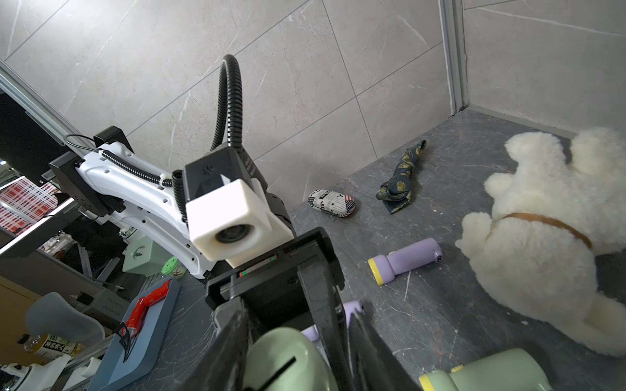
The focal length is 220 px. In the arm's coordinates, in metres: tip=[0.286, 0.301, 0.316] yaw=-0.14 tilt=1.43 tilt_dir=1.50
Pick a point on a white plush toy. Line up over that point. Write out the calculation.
White plush toy: pixel (531, 251)
Where the gripper would land: (337, 359)
Offset right in the picture ≈ 0.190 m
Offset up in the picture ≈ 0.122 m
Picture right, in the arm's axes = (cos(yaw), sin(yaw)) = (cos(-0.14), sin(-0.14)) = (0.990, -0.140)
Picture up, in the arm's axes = (-sin(yaw), cos(yaw)) = (0.140, 0.990)
Move = offset right × picture right + offset up × picture up = 0.190 × (0.990, -0.140) + 0.122 × (0.140, 0.990) = (0.205, 0.094) m
New position = tip + move = (0.286, 0.301) + (0.205, 0.094) = (0.491, 0.395) m
Length of the move = √(0.205² + 0.094²) = 0.226 m
Lined up to begin with (within 0.02 m)? 0.226 ≥ 0.02, so no
